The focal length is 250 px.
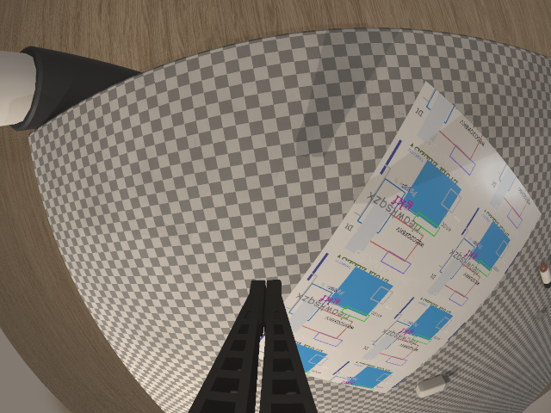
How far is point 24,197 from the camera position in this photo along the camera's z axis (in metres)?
0.979

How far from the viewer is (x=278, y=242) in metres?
0.191

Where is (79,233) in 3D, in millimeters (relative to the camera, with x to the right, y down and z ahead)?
(-200, 28, 203)

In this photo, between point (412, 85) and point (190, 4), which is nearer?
point (412, 85)

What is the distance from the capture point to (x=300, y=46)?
147 mm

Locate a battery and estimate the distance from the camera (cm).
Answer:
(545, 274), 17.6 cm

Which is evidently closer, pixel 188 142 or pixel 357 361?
pixel 188 142

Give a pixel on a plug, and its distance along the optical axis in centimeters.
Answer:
[432, 385], 23.2 centimeters

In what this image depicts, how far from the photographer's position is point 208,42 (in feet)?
2.415

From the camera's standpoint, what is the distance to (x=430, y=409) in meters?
0.281

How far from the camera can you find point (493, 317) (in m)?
0.210

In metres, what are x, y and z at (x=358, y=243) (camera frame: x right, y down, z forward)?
(0.064, 0.028, 0.187)

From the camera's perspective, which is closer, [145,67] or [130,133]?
[130,133]

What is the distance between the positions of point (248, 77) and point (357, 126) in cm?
8.2

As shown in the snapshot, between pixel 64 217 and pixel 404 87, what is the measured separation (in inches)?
13.02

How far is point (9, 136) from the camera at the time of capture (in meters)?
0.867

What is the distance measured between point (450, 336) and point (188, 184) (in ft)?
1.057

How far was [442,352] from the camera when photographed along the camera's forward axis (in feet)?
0.748

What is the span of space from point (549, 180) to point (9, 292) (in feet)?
10.377
